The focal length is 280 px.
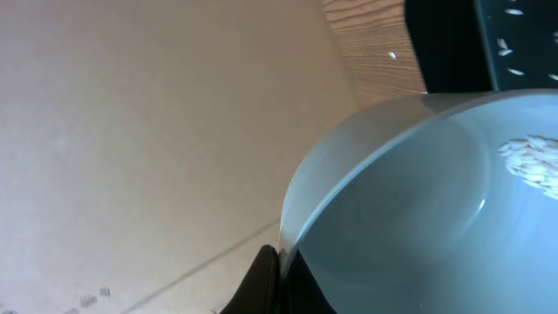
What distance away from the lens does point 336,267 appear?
0.132 metres

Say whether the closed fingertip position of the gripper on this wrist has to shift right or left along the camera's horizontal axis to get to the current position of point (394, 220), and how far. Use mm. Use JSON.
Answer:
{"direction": "right", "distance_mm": 55}

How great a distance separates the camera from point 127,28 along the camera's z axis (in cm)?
29.2

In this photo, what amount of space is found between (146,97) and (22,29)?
0.391 feet

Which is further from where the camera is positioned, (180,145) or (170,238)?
(170,238)

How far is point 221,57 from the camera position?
0.329 meters

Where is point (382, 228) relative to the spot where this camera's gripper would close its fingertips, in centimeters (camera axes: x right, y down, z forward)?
(4.9, 0.0, 3.9)

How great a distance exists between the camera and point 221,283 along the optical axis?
42.9 centimetres

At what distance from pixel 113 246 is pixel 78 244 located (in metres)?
0.039

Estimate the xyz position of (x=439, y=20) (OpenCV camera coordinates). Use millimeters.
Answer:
(96, -83, 169)

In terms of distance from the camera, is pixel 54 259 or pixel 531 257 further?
pixel 54 259

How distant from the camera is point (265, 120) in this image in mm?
368

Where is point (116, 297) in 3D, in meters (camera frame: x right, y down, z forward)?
(-0.226, 0.193, 0.387)

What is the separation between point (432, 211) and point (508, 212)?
3.2cm

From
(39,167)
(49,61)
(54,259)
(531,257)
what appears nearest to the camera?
(531,257)

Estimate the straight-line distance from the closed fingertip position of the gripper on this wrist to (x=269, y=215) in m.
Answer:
0.324

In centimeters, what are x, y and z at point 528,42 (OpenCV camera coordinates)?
(13.5, -6.3, 15.2)

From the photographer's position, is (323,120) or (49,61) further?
(323,120)

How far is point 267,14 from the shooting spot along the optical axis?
32.8 centimetres

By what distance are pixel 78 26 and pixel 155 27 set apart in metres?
0.072

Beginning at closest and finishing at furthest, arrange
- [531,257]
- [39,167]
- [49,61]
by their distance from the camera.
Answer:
[531,257]
[49,61]
[39,167]

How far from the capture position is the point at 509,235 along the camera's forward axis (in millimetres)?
128

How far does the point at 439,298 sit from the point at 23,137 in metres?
0.392

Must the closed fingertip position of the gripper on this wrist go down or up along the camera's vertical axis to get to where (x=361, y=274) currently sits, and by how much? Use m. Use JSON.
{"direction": "down", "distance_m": 0.023}

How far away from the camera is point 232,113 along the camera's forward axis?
353 millimetres

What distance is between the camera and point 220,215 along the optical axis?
392 mm

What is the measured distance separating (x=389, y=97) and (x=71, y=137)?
0.355m
